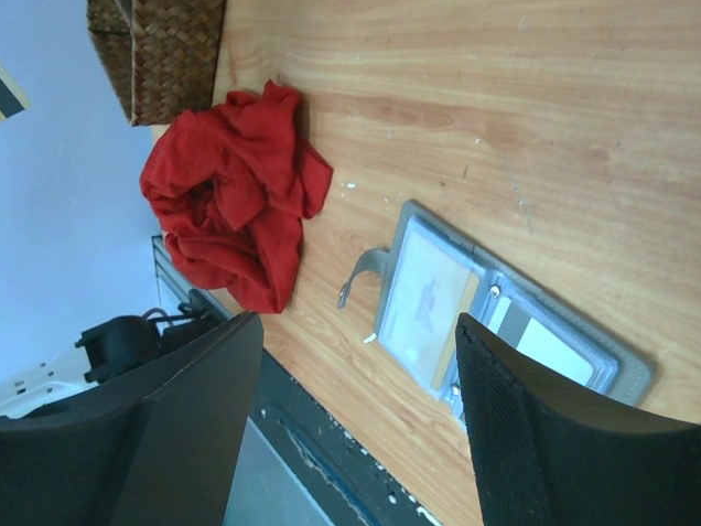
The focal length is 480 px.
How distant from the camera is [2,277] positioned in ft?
2.38

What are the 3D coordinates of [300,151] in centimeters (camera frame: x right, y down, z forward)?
(-3.8, -8.7, 37.1)

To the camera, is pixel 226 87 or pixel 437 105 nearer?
pixel 437 105

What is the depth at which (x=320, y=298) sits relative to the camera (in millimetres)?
400

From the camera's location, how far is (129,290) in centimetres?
84.5

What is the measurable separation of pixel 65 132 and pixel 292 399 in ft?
1.75

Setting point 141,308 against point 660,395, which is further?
point 141,308

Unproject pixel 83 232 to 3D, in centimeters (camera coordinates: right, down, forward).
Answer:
(-42.2, -4.9, 76.7)

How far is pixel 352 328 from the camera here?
367 millimetres

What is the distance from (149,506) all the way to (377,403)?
0.29 meters

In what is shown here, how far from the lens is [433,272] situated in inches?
10.44

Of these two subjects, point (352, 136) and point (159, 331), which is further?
point (159, 331)

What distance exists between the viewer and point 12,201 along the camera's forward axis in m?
0.70

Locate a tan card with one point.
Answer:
(449, 330)

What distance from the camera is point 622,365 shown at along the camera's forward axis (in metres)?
0.19

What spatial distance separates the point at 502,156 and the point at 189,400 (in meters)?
0.19

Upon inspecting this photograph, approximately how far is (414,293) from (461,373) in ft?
0.49

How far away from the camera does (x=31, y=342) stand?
783 millimetres
